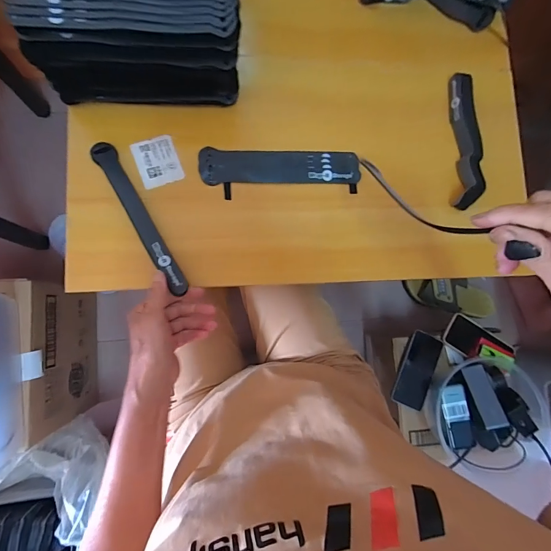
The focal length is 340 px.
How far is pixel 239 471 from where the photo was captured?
281mm

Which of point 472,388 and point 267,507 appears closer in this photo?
point 267,507

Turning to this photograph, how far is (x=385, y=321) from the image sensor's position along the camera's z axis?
3.326 ft

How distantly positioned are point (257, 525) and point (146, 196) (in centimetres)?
34.6

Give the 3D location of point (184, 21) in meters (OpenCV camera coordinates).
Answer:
(-0.086, -0.238, 0.323)

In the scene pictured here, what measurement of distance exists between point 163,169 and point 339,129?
371mm

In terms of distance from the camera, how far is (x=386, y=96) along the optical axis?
59.4 cm

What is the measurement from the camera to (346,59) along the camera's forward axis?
0.613 m

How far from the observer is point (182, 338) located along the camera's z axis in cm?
39.4

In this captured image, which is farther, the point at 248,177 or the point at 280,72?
the point at 280,72

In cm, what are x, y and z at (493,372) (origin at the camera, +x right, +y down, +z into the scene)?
(45.3, 20.2, 71.4)

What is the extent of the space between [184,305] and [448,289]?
76.4 cm

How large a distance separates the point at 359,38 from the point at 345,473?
2.155ft

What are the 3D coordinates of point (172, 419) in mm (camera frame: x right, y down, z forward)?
(-138, 194, 461)

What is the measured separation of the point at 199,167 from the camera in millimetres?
419

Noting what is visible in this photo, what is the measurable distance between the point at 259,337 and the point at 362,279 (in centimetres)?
18.0

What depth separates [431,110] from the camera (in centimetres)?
54.8

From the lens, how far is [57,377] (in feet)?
2.143

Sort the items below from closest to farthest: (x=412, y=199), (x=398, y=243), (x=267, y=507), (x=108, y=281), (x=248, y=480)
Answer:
(x=267, y=507) < (x=248, y=480) < (x=108, y=281) < (x=398, y=243) < (x=412, y=199)

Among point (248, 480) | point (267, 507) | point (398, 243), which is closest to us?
point (267, 507)

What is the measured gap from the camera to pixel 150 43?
32.9cm

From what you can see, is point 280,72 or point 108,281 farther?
point 280,72

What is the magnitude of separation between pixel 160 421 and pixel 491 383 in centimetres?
67.5
